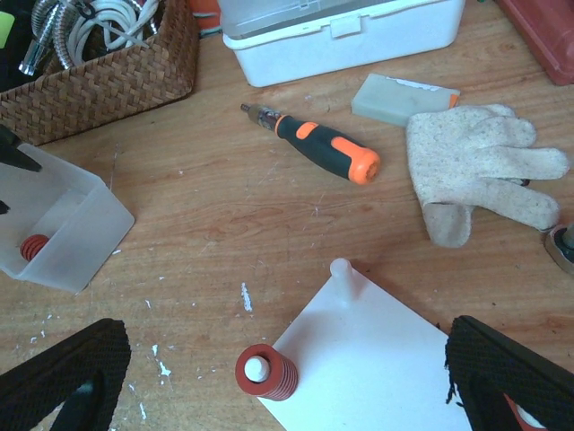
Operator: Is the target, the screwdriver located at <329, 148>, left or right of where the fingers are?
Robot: right
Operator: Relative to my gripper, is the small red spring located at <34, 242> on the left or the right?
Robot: left
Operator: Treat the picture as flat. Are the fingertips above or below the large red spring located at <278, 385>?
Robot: above
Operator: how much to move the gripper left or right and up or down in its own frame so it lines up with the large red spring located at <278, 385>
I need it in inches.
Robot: left by 0.2in, down by 4.3in
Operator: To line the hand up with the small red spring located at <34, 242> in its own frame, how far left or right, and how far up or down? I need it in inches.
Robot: left by 10.3in, down by 4.5in
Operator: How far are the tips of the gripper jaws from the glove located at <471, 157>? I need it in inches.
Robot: 10.7in
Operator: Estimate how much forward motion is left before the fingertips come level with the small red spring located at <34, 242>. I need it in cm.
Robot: 22.7cm
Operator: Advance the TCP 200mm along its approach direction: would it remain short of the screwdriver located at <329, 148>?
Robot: yes
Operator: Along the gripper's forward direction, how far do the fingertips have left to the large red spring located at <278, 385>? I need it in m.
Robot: 0.066m
